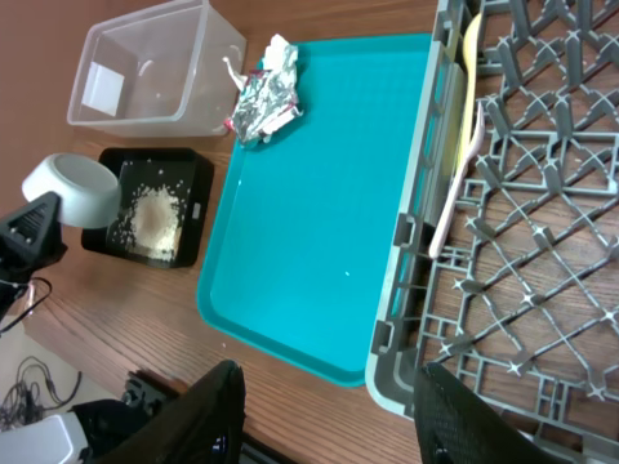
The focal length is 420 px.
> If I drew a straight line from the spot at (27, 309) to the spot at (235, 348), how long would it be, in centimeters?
About 52.6 cm.
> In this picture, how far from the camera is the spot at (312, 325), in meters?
The camera is 0.510 m from the spot at (312, 325).
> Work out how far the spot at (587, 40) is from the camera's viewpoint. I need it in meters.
Roughly 0.380 m from the viewpoint.
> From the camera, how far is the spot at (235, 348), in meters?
Around 0.575 m.
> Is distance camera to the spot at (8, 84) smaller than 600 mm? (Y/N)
N
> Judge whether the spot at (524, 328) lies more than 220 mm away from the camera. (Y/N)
Y
